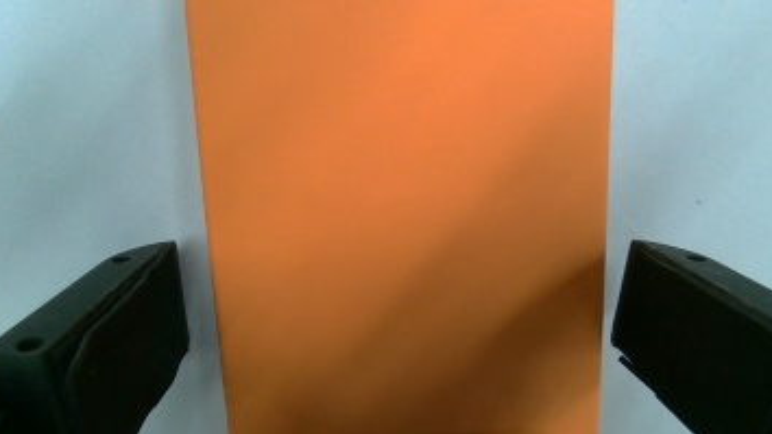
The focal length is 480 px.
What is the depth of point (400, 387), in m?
0.087
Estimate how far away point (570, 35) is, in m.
0.080
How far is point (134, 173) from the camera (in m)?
0.093
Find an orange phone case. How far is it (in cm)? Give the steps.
Position in the image: (404, 116)
Opposite edges: (212, 261), (600, 261)
Size in pixels = 600 − 212 = 388 px
True size ≈ 7.0 cm
Distance = focal length × true size / size in pixels = 480 × 7.0 / 388 = 8.7 cm
